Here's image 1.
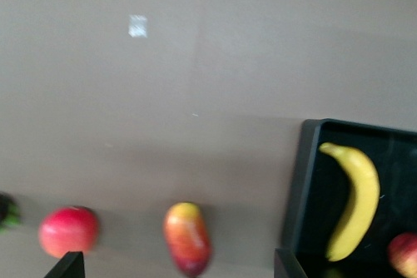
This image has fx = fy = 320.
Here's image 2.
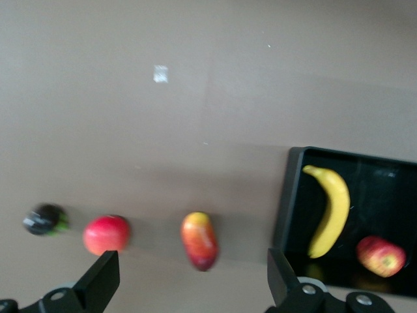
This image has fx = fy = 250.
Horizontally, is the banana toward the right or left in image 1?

right

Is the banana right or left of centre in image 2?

right

